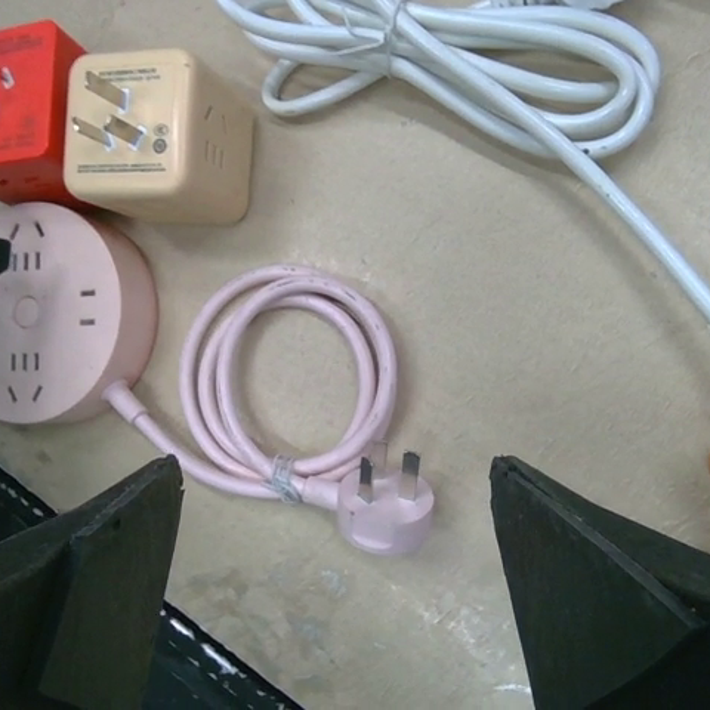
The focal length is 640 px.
How would the fingertips need to move, in centimeters along the camera axes x right, y down, z forward, to reach the beige cube adapter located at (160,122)? Give x, y, z.
(-6.7, -11.6, 9.0)
Where does the round pink socket hub lie, in centimeters, relative to the point between the gripper's closed fingertips? Use camera axes x right, y down, z forward.
(-12.9, -3.8, 13.5)
